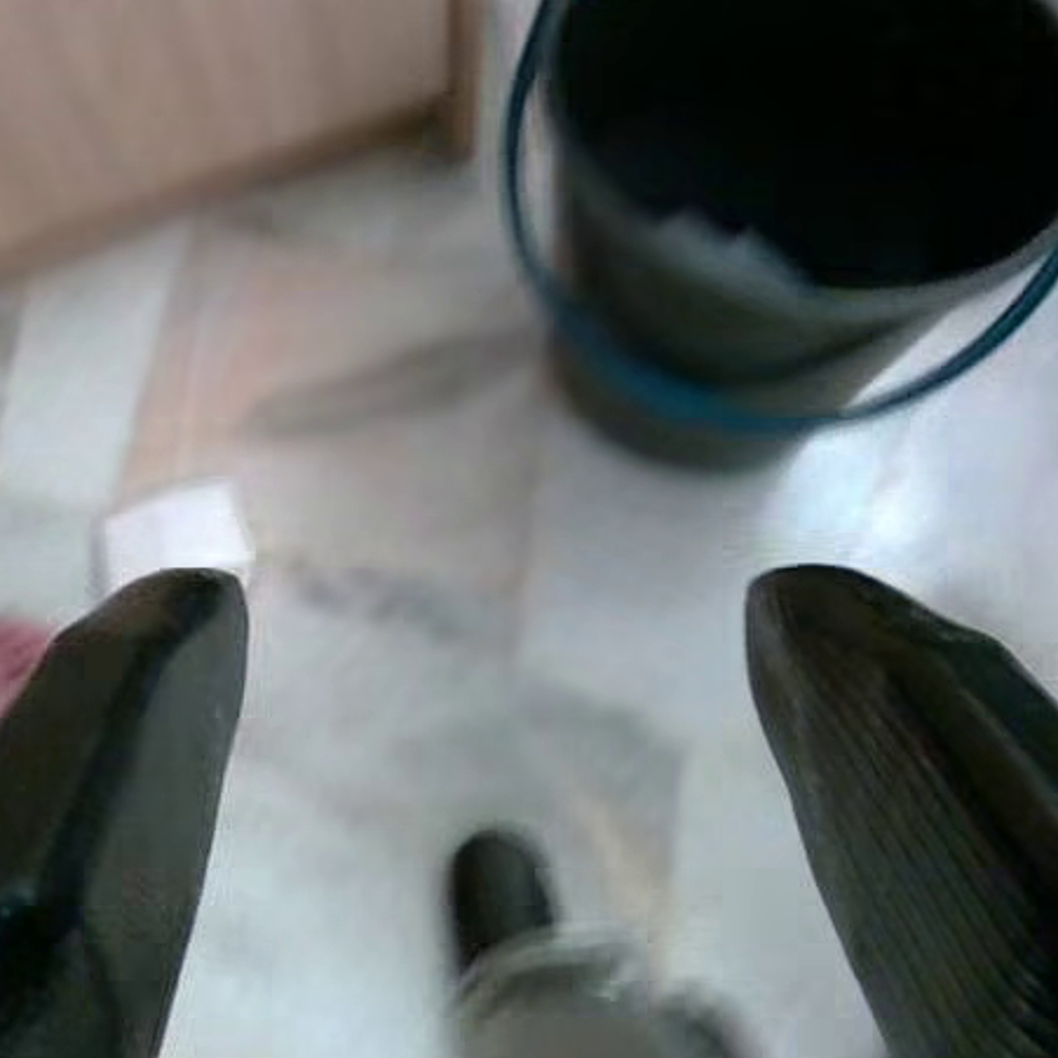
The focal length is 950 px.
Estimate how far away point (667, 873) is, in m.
0.617
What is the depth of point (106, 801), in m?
0.060
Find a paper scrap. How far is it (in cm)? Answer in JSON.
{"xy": [177, 536], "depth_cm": 69.5}
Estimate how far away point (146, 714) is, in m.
0.067
